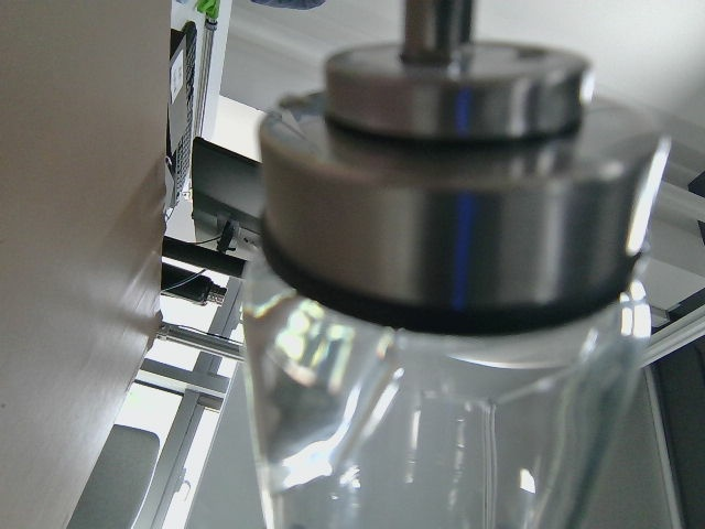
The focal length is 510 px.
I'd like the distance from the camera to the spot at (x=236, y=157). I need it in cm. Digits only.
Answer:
80.2
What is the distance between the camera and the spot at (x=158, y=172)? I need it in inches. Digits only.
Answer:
30.0
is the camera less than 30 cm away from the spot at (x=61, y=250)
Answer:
No.
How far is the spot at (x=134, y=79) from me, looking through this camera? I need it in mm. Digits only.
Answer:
552
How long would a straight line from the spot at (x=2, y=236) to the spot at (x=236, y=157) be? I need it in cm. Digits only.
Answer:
44.1
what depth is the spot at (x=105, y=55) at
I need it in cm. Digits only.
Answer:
46.5
